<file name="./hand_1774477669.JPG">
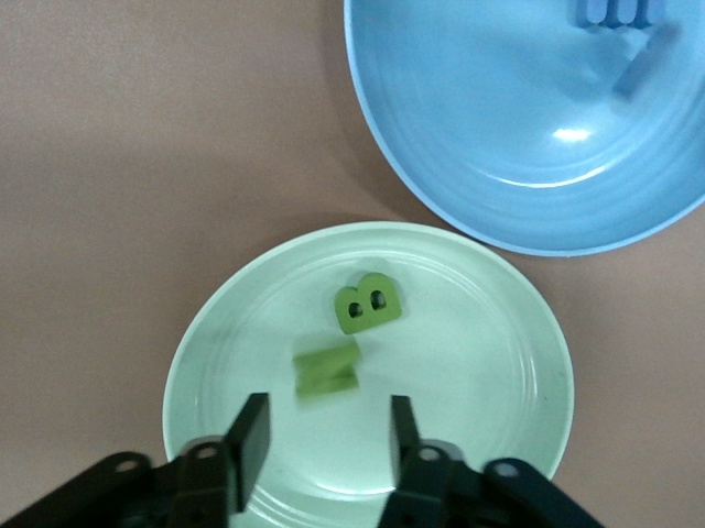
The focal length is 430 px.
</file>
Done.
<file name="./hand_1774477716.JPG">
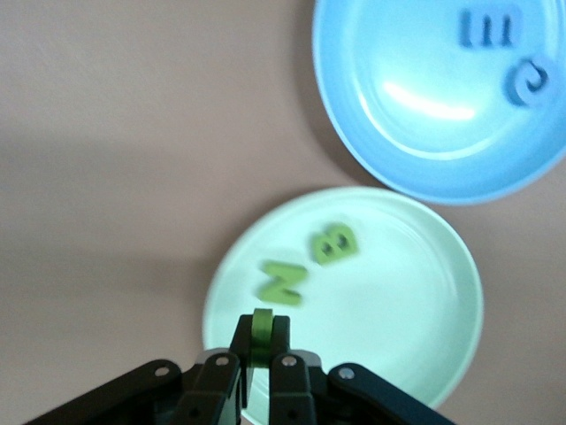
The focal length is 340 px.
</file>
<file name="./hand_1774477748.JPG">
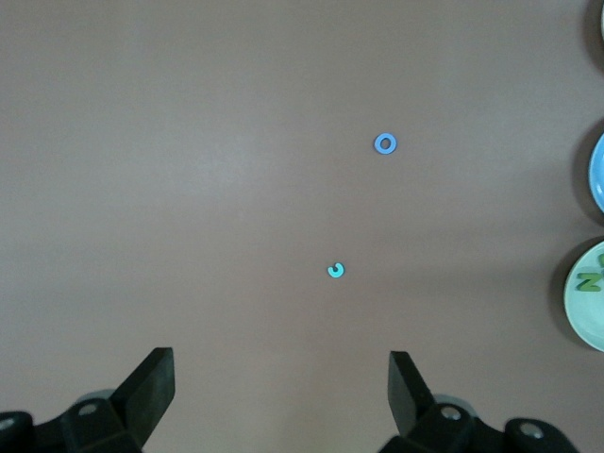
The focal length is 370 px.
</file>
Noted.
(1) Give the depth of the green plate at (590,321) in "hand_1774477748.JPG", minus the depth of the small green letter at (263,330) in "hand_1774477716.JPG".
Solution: 45.6 cm
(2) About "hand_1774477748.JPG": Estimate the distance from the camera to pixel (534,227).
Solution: 59.1 cm
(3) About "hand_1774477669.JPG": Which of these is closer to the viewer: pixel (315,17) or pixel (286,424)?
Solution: pixel (315,17)
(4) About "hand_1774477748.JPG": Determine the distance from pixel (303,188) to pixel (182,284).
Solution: 27.1 cm
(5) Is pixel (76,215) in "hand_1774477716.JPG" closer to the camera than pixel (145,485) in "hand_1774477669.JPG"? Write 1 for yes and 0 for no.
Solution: 0
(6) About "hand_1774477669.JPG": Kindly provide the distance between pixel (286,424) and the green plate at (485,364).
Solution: 10.7 cm
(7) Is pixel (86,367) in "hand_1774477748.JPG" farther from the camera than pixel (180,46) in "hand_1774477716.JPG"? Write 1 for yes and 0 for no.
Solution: 1
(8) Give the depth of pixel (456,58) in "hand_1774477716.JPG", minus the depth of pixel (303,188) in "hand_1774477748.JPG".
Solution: -38.5 cm
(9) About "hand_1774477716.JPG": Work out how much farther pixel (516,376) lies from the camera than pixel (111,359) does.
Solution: 3.8 cm
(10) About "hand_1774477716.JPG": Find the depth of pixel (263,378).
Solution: 24.5 cm
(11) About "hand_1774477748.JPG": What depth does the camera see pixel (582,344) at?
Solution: 60.5 cm
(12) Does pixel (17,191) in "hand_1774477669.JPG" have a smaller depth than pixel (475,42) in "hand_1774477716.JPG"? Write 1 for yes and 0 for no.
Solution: 1
